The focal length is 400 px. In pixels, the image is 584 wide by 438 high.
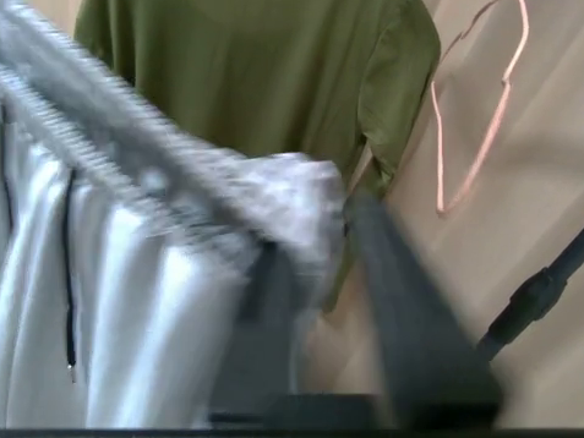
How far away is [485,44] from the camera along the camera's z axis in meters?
0.51

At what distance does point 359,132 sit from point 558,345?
1.539 feet

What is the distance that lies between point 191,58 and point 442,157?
38.3 centimetres

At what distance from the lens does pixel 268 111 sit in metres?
0.55

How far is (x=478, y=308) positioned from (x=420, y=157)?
283mm

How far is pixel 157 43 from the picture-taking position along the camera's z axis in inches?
18.33

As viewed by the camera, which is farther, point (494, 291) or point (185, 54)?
point (494, 291)

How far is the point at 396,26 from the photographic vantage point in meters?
0.50

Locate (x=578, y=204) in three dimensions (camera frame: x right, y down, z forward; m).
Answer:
(0.392, -0.019, 0.528)

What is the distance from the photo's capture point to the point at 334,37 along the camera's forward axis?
1.666ft

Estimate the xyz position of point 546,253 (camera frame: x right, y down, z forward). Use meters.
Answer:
(0.378, 0.052, 0.576)

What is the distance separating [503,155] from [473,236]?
5.45 inches

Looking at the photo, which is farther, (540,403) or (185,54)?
(540,403)

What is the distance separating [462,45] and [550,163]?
19.9 centimetres

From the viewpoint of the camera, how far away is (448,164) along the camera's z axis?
0.60 m

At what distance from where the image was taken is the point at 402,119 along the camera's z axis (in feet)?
1.76

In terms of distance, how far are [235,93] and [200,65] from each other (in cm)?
5.7

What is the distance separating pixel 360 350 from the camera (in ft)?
2.83

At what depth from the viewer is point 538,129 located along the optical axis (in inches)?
20.31

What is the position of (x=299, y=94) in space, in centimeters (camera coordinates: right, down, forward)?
(1.1, -16.6, 52.9)
